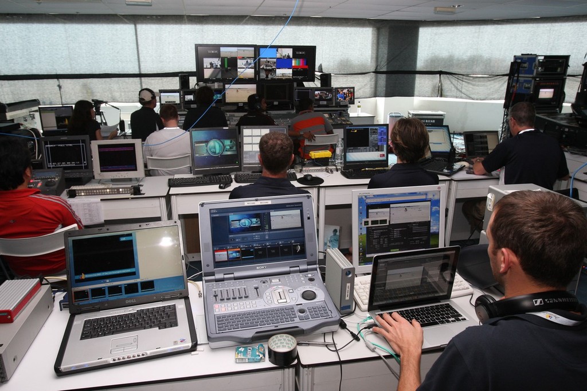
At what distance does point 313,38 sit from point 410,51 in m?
2.28

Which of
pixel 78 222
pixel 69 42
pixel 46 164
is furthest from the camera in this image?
pixel 69 42

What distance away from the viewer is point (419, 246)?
192 centimetres

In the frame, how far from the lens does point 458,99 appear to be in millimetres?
8742

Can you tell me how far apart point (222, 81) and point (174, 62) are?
226 cm

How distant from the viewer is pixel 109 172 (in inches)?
135

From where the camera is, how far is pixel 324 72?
8.37 metres

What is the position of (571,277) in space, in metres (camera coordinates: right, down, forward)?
(0.78, 0.23, 1.04)

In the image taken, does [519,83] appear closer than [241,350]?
No

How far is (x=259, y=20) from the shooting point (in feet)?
25.4

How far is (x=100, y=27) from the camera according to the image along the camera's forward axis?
7316mm

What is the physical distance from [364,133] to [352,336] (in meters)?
2.59

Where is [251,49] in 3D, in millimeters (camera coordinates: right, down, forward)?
(-686, -2417, 6145)

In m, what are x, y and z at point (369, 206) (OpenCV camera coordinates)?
(0.37, 0.05, 1.81)

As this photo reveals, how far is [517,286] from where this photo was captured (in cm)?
110

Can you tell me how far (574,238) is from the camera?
1019mm

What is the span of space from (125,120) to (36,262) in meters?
6.42

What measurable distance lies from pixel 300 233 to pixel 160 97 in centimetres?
590

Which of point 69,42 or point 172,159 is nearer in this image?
point 172,159

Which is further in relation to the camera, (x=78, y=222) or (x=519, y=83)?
(x=519, y=83)

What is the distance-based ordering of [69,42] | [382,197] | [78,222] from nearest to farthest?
[382,197]
[78,222]
[69,42]

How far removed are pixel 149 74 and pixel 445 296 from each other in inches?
301

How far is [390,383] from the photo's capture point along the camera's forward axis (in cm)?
152
